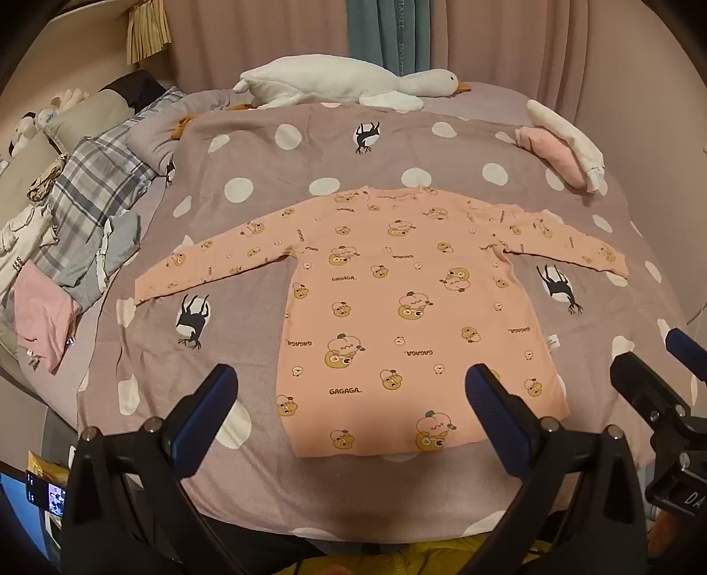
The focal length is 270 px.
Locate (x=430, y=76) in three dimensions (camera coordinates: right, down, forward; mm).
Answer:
(287, -807, 764)

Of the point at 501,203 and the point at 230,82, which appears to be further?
the point at 230,82

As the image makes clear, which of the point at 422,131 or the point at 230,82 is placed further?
the point at 230,82

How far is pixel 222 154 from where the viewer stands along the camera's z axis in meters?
0.549

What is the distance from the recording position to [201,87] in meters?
1.029

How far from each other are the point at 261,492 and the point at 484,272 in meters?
0.425

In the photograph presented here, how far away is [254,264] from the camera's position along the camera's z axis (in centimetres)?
42.9

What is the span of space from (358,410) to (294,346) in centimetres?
11.4

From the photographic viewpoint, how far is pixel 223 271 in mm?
424

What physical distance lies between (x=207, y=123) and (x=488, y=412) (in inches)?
31.10

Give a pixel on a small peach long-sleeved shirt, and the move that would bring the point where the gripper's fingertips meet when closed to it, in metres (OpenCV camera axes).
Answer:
(398, 301), offset (0.060, -0.019, 0.236)

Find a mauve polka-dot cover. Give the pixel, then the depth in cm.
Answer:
[265, 186], 55.5 cm

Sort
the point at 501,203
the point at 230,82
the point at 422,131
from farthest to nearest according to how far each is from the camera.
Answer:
the point at 230,82 → the point at 422,131 → the point at 501,203

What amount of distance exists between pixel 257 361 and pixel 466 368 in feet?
0.856

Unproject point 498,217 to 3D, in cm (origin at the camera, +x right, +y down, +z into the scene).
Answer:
(28.2, -14.1, 46.7)

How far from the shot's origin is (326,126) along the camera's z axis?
0.594 metres

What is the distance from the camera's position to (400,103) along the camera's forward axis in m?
0.659

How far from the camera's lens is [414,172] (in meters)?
0.557

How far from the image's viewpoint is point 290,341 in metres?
0.337

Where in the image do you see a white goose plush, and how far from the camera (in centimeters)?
(345,80), 60.9 centimeters

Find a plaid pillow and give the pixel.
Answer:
(89, 212)
